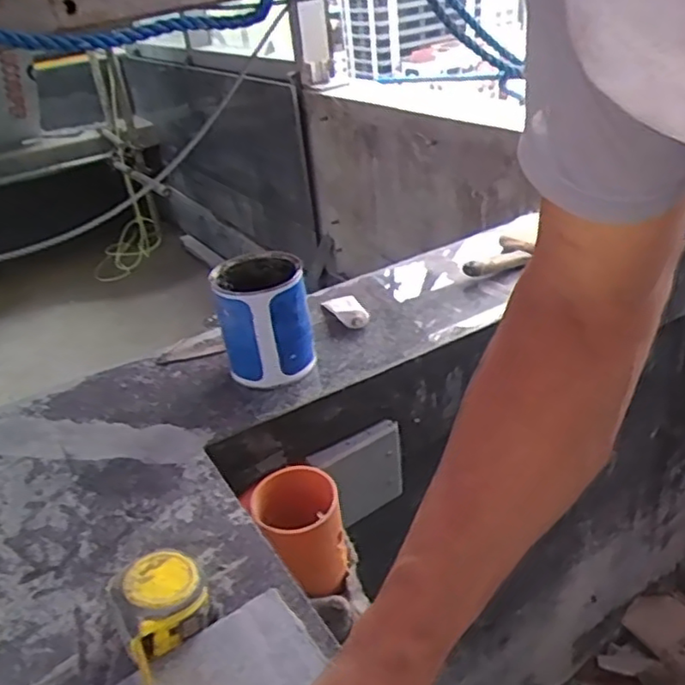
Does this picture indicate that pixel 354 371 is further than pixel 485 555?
Yes

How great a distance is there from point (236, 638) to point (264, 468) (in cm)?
27.0

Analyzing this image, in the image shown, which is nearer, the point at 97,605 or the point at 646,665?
the point at 97,605

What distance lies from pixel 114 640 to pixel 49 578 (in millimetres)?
97

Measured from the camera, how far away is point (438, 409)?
783 mm

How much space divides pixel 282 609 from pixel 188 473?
202 millimetres

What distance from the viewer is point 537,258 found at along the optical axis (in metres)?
0.355

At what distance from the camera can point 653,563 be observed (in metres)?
1.579

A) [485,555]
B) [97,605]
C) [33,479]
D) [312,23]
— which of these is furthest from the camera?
[312,23]

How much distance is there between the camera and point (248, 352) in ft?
2.252

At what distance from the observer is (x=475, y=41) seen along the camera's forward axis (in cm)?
139.1

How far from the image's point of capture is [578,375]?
0.344m

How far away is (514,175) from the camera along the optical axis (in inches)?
68.92

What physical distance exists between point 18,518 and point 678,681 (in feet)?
5.184

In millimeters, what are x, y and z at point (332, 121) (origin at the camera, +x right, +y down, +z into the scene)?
(-39, -876, 2491)

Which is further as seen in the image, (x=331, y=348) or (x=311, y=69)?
(x=311, y=69)

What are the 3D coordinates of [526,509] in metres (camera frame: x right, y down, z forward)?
(0.099, 0.089, 0.336)

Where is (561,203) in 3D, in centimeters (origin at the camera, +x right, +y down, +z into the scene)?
(10.4, -6.6, 29.9)

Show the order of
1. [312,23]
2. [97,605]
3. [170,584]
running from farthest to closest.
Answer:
[312,23] > [97,605] > [170,584]

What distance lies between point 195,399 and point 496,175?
4.441 feet

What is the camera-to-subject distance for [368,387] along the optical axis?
28.18 inches

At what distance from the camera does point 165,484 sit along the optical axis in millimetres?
592

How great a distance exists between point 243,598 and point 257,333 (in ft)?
0.916
